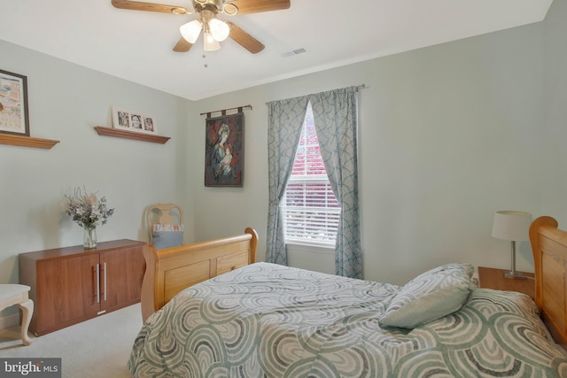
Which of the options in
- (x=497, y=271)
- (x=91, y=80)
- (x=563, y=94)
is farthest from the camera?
(x=91, y=80)

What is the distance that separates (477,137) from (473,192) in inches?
19.3

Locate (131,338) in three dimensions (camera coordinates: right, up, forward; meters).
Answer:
(-1.33, -1.31, 2.49)

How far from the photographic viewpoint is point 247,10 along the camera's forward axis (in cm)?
188

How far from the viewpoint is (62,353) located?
7.36 feet

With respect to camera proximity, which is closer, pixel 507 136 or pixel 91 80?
pixel 507 136

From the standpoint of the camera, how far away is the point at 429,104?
275 cm

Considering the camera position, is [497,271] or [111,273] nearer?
[497,271]

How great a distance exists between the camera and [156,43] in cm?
276

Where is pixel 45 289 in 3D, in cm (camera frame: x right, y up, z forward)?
(-212, -90, 254)

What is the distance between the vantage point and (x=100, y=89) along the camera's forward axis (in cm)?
339

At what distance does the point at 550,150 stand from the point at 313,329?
89.7 inches

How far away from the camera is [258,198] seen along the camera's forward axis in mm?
3807

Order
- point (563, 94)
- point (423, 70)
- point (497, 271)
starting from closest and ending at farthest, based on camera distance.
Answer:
1. point (563, 94)
2. point (497, 271)
3. point (423, 70)

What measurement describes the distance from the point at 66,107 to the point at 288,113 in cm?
246

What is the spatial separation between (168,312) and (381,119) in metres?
2.61

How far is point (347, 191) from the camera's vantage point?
3.07m

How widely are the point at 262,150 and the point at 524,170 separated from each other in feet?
8.90

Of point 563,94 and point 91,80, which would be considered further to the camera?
point 91,80

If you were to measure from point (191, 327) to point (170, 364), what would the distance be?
27 cm

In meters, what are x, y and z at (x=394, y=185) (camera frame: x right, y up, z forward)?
(1.14, 0.04, 2.91)

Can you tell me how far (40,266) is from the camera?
8.26 ft

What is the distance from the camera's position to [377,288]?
197 cm
